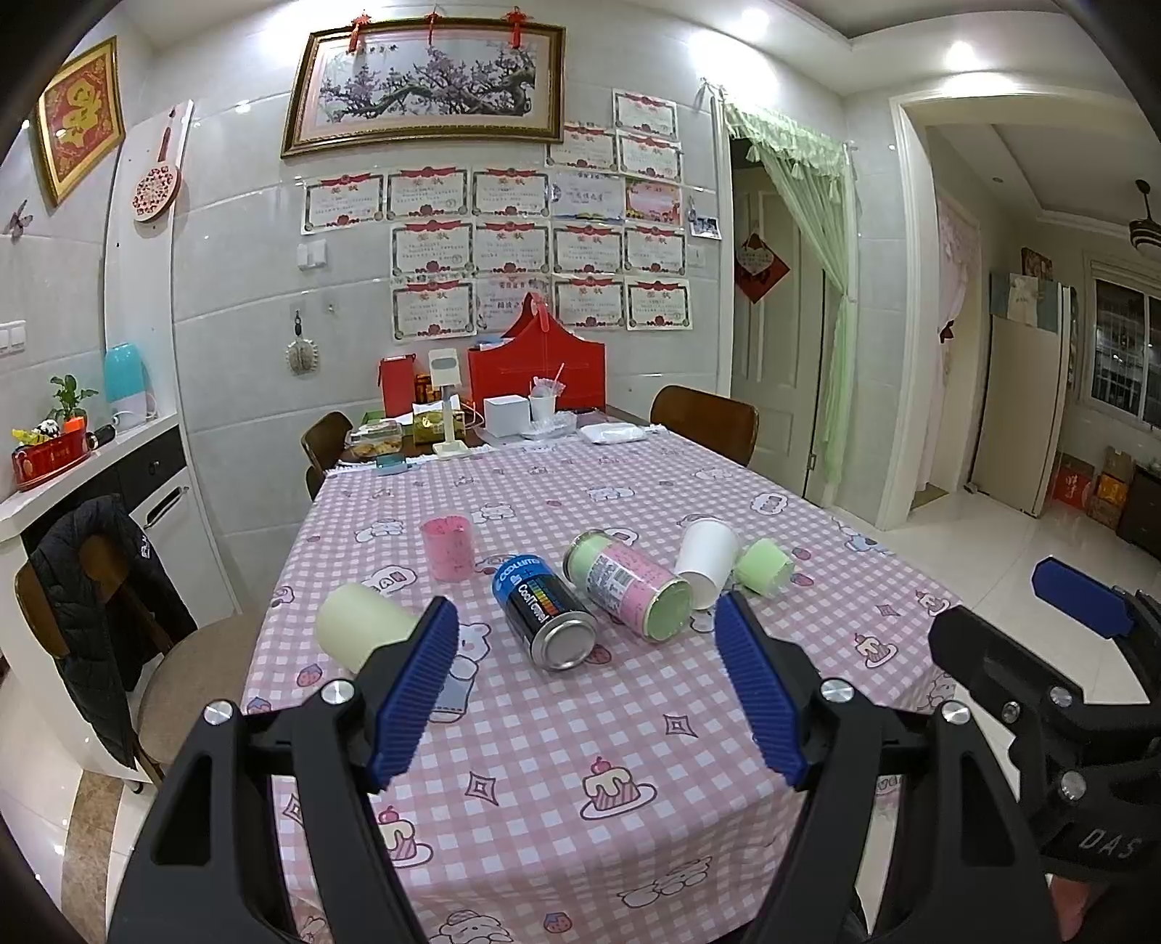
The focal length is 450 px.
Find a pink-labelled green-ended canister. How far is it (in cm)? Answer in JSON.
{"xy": [629, 584], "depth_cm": 40.4}
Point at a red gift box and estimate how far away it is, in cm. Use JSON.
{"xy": [535, 362], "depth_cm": 127.9}
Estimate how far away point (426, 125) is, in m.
1.041
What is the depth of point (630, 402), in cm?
168.0
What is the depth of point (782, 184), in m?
1.540
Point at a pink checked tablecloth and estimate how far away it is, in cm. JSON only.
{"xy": [551, 756], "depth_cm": 28.7}
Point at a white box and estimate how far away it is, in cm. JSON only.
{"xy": [506, 415], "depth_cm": 110.4}
